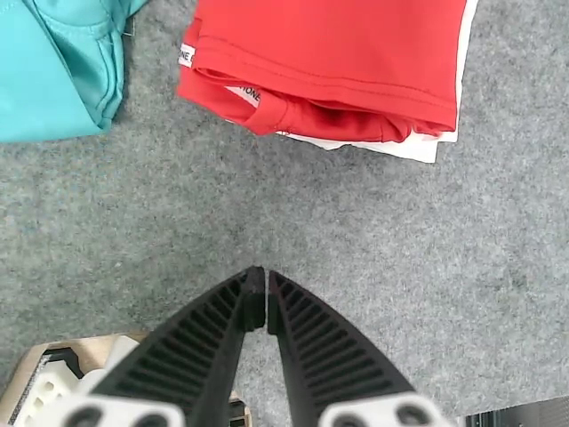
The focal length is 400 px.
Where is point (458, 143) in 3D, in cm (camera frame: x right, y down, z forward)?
(12.0, -4.6, 27.6)

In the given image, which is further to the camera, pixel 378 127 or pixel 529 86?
pixel 529 86

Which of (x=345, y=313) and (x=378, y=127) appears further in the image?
(x=345, y=313)

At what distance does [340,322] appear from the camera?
10.3cm

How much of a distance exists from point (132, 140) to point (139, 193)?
31 millimetres

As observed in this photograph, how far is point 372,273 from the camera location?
272 millimetres

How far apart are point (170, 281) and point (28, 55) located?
140mm

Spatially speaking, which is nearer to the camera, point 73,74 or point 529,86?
point 73,74

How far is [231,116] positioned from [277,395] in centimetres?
18.1

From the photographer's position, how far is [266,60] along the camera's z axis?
199 mm

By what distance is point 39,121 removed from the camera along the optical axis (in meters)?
0.211

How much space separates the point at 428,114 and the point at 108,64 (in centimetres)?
16.9

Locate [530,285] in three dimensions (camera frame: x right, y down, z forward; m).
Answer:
(0.183, 0.054, 0.297)

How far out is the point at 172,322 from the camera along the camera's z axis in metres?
0.101

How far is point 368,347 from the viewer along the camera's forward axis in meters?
0.093

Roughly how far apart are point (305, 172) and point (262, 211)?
3.7 centimetres

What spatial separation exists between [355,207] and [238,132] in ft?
0.293

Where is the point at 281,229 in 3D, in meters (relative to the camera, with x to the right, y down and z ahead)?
(0.000, 0.012, 0.255)

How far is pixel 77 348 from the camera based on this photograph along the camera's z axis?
23.9 cm

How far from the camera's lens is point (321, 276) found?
0.264 m

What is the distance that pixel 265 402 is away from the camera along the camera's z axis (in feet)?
0.866
